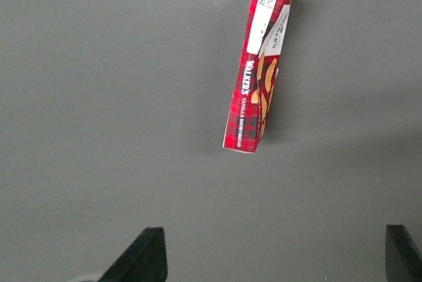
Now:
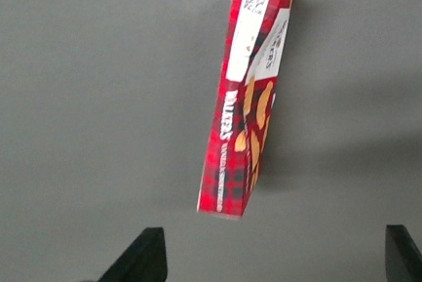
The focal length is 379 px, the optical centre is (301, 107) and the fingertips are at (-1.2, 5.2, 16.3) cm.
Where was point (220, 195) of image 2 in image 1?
[240, 135]
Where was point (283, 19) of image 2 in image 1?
[285, 12]
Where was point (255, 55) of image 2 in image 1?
[266, 37]
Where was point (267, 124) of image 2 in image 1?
[272, 90]
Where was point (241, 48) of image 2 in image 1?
[257, 31]
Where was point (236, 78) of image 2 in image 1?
[253, 51]
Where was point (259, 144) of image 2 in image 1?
[266, 104]
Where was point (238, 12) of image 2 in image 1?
[255, 6]
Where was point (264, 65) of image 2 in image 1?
[271, 46]
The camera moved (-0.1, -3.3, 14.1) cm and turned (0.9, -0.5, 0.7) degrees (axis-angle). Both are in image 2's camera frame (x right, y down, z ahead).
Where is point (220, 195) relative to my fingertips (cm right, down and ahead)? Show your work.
Match in image 1: (240, 135)
Lens distortion: small
Corrected for the turn = (240, 135) rotated by (-0.9, 0.5, -0.7) degrees = (244, 142)
Shift in y = 142 - 195 = -53 px
Pixels from centre = 142 - 107 = 35 px
Depth = (focal length * move down - pixels from centre * move ahead) / shift = (379 * (-3.3) - 35 * 14.1) / (-53) = (-1250.7 - 493.5) / (-53) = -1744.2 / (-53) = 32.9 cm
Right of the camera = (x - centre x) * depth / focal length = (220 - 301) * 32.9 / 379 = -7.0 cm
Down from the camera = (y - centre y) * depth / focal length = (195 - 107) * 32.9 / 379 = 7.6 cm
Offset = (right, down, depth) - fingertips = (-7.0, 7.6, 32.9) - (-1.2, 5.2, 16.3) = (-5.8, 2.4, 16.6) cm
Between the fingers? no
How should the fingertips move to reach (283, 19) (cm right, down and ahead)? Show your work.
Match in image 1: (285, 12)
Lens distortion: small
Corrected for the turn = (285, 12) rotated by (-0.9, 0.5, -0.7) degrees = (287, 19)
Shift in x = 287 - 283 = 4 px, too small to triangulate
Depth ≈ 35.6 cm
Right of the camera = (x - centre x) * depth / focal length = (283 - 301) * 35.6 / 379 = -1.7 cm
Down from the camera = (y - centre y) * depth / focal length = (19 - 107) * 35.6 / 379 = -8.3 cm
Offset = (right, down, depth) - fingertips = (-1.7, -8.3, 35.6) - (-1.2, 5.2, 16.3) = (-0.5, -13.5, 19.3) cm
Between the fingers? no
